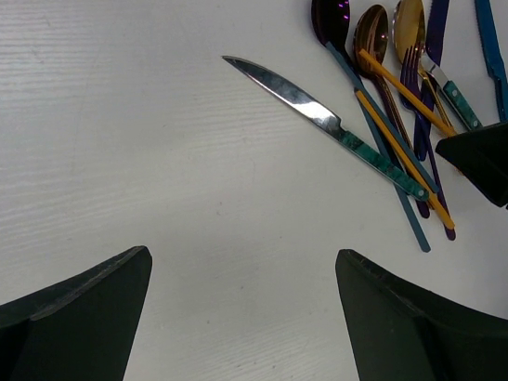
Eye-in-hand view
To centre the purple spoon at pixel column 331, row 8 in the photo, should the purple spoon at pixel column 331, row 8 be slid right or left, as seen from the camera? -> left
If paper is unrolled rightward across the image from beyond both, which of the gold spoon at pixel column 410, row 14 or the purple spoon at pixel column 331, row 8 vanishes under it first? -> the purple spoon
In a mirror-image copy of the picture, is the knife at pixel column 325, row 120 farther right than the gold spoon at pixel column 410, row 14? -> yes
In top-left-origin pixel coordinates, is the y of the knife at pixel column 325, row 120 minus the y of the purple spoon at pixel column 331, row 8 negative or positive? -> positive
